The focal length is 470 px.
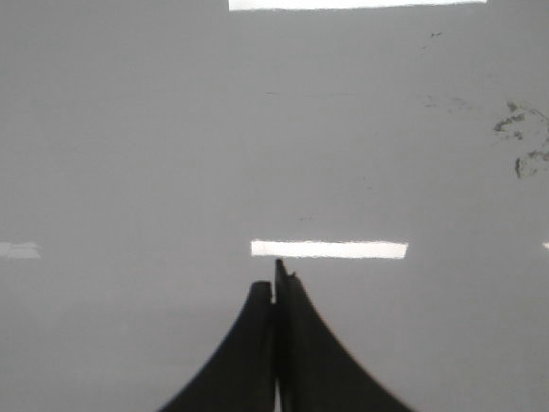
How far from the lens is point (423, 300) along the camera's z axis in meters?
0.333

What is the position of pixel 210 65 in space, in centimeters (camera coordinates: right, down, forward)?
(-5.1, -11.2, 36.6)

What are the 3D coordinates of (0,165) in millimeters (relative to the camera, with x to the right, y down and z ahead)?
(-211, -31, 361)

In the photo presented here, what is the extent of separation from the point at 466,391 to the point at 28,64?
15.99 inches

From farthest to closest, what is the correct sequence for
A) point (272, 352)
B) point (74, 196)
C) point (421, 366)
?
1. point (74, 196)
2. point (421, 366)
3. point (272, 352)

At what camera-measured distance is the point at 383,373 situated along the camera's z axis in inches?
12.84

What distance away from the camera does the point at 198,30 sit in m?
0.370

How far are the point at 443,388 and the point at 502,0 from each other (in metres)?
0.293

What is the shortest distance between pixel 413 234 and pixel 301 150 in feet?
0.335

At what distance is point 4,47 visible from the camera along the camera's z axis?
1.229 feet

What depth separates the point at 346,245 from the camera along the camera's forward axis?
34.1cm

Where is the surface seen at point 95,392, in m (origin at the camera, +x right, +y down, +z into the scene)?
(-0.125, 0.130, 0.333)

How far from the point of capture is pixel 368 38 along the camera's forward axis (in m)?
0.364

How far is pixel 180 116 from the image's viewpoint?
361 mm

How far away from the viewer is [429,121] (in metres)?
0.353

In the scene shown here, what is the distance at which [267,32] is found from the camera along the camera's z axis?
36.8 centimetres

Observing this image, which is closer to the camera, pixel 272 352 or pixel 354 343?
pixel 272 352

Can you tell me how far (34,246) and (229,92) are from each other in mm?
186

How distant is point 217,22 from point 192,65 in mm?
41

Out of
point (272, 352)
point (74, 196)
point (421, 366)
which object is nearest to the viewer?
point (272, 352)

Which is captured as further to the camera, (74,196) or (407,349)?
(74,196)

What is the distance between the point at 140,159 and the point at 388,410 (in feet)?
1.055
